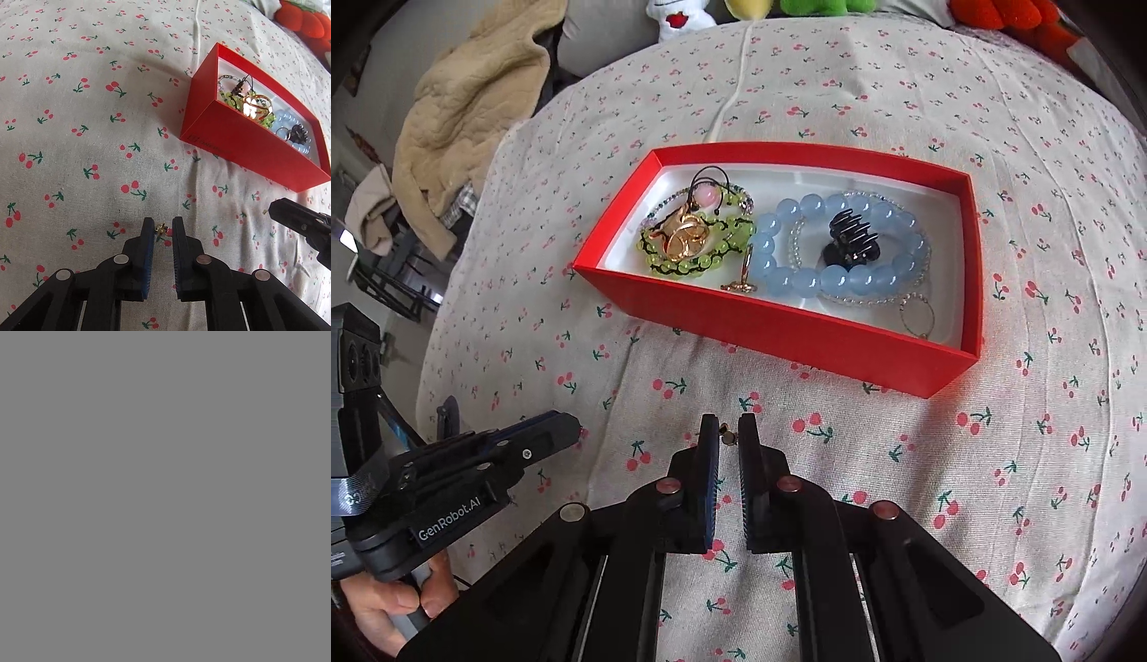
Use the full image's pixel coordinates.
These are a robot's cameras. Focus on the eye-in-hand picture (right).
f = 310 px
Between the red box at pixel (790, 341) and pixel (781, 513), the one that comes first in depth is pixel (781, 513).
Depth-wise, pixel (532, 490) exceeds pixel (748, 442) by 63 mm.
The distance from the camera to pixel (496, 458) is 106 mm.
